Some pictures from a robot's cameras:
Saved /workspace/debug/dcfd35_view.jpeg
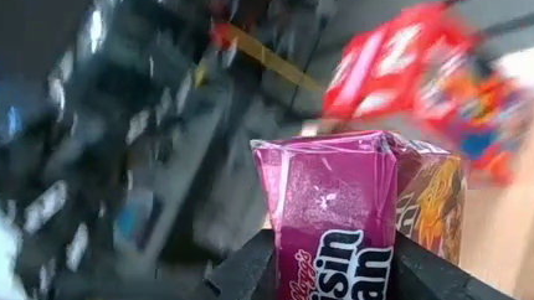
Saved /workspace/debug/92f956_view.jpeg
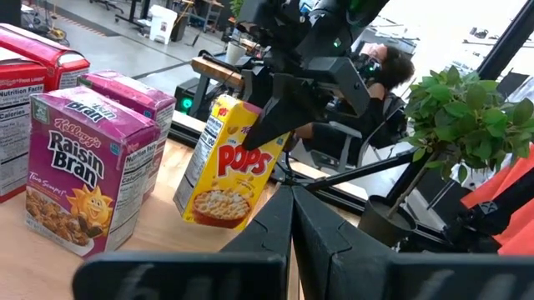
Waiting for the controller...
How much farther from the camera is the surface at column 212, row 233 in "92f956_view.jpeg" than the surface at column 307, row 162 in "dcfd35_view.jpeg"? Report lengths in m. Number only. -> 0.21
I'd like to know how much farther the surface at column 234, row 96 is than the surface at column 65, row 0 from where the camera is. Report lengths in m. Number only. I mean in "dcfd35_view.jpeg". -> 0.44
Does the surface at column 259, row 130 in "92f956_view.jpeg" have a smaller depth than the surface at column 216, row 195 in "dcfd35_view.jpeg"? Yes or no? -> yes
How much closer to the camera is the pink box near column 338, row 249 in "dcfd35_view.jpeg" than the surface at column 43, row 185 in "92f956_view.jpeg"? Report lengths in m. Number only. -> 0.12
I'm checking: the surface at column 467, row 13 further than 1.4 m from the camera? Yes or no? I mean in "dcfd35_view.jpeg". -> yes
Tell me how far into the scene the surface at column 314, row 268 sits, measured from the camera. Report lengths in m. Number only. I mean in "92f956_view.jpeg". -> 0.07
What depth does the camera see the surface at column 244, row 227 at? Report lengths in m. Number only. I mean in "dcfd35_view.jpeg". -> 2.93
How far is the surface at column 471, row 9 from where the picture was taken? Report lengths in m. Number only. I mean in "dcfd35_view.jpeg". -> 2.08
